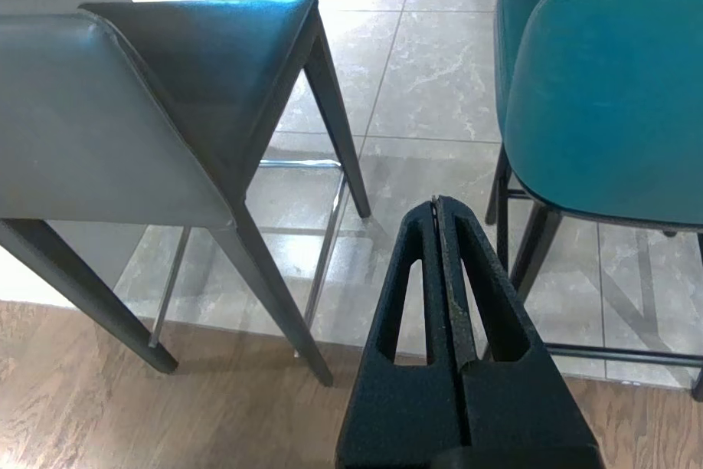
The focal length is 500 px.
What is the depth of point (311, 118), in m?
1.39
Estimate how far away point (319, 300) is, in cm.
106.9
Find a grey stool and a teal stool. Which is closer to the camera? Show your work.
Grey stool: at (93, 115), depth ≈ 41.3 cm
Teal stool: at (691, 65), depth ≈ 29.7 cm
Depths: 29.7 < 41.3
Answer: teal stool
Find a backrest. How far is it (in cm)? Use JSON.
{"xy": [42, 138], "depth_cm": 44.8}
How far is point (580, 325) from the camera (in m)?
0.97
